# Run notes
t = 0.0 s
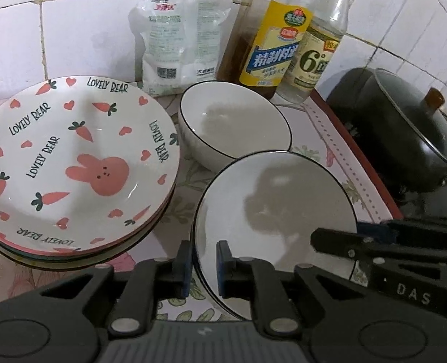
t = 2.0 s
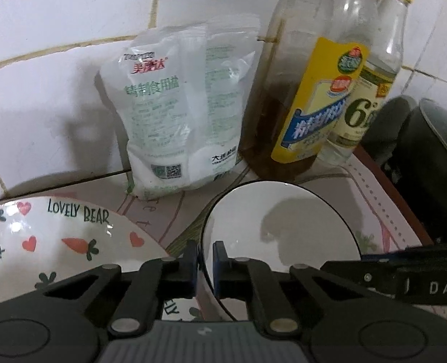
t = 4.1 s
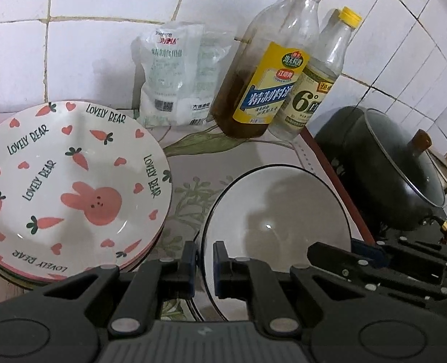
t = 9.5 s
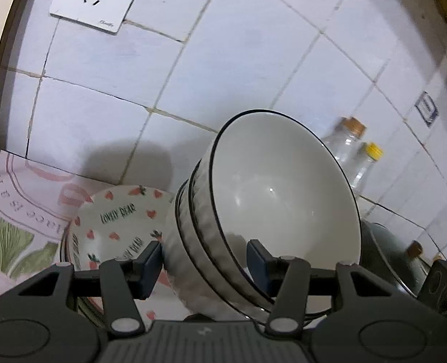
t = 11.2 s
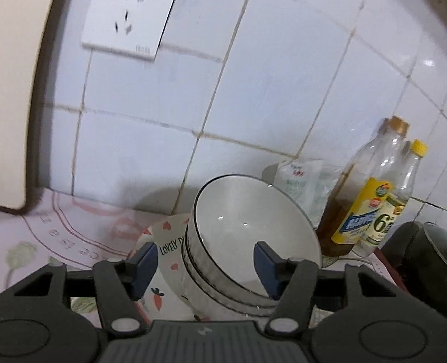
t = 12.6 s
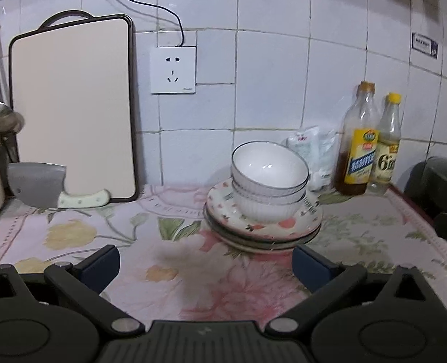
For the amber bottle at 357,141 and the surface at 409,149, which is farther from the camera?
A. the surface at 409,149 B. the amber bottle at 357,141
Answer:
A.
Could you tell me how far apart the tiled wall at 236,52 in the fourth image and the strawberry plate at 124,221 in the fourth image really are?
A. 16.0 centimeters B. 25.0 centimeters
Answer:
B.
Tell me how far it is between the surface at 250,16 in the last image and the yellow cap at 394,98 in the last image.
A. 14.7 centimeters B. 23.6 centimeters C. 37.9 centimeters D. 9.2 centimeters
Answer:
C.
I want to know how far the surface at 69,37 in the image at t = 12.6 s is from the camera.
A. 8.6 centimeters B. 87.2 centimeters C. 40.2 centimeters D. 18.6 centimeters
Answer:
C.
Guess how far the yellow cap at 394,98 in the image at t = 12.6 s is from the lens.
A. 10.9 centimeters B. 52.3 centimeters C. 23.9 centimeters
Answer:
B.
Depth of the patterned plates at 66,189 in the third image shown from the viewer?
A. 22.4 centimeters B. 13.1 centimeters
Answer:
A.
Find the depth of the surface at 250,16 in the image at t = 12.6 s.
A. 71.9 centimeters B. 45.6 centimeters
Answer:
B.
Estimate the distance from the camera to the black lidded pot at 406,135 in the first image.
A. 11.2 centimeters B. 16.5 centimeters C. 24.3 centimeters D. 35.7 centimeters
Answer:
D.
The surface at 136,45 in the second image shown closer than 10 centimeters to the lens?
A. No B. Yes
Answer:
A.
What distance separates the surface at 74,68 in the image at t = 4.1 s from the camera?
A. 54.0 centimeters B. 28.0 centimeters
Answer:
B.
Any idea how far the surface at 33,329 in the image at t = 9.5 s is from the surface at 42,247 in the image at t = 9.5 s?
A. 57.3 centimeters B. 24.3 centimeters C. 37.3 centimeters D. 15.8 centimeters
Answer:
B.
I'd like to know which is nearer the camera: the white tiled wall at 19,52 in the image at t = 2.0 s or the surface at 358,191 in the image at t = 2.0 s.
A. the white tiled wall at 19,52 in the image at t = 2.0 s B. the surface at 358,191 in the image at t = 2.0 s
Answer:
A.
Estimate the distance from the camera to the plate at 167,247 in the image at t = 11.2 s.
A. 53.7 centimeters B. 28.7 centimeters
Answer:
B.
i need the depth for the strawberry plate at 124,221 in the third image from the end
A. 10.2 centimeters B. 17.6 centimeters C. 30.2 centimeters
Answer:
C.
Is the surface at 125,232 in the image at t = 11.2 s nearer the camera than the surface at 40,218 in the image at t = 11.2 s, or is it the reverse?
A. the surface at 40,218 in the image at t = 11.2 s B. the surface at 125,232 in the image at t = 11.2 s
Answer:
A.
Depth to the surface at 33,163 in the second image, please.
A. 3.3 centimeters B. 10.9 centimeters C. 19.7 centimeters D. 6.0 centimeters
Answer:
C.
